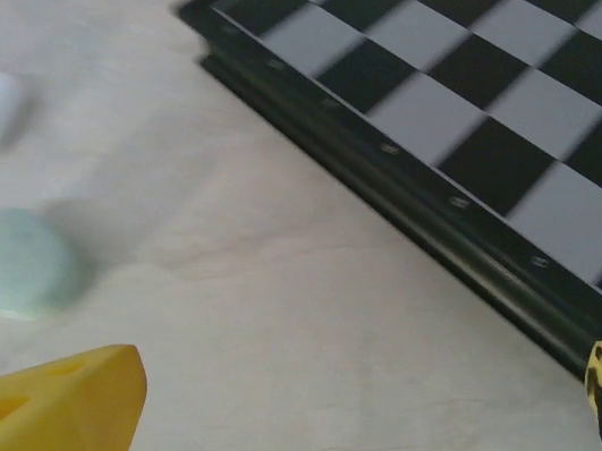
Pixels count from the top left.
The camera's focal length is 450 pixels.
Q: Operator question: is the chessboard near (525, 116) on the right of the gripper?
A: yes
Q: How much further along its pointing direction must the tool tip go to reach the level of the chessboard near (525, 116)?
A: 13.8 cm along the approach axis.
